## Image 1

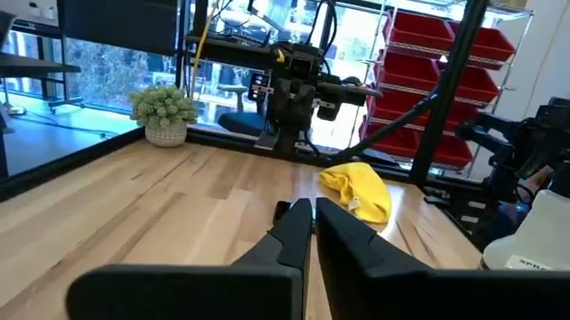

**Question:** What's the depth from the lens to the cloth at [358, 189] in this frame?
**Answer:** 0.568m

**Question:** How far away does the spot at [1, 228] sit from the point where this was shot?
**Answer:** 0.341m

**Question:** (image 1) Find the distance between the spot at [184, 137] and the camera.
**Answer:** 0.689m

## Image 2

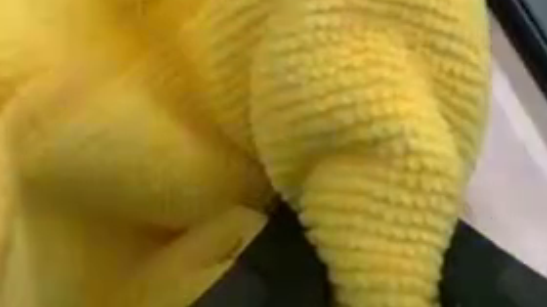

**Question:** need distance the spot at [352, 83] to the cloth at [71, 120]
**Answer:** 0.048m

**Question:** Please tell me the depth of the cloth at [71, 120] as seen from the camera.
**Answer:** 0.103m

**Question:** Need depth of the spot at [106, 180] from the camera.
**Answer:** 0.103m

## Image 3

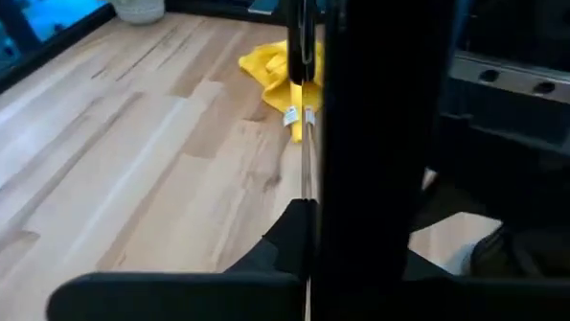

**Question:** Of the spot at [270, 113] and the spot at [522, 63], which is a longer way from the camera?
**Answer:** the spot at [270, 113]

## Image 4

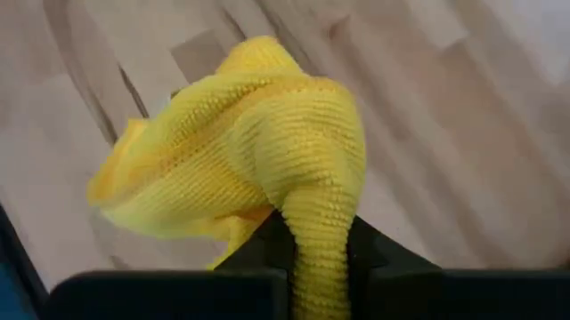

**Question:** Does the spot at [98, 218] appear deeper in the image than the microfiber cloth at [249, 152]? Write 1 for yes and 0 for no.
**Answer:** 1

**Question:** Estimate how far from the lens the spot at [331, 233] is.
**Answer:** 0.073m

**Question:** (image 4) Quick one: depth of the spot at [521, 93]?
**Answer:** 0.264m

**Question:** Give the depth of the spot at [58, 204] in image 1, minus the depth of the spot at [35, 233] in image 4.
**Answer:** 0.164m

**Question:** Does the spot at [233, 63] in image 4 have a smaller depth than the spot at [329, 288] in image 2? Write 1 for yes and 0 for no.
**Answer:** 0

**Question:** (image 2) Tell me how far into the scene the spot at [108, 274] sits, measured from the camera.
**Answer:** 0.116m

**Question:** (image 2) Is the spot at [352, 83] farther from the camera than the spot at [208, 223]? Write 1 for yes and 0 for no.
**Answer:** 0

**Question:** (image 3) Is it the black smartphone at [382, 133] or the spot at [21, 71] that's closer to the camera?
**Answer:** the black smartphone at [382, 133]

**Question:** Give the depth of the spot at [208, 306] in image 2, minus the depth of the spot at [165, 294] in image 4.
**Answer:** 0.030m

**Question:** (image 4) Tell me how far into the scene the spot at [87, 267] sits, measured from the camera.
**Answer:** 0.244m

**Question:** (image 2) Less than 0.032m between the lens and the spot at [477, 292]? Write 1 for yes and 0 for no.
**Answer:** 0

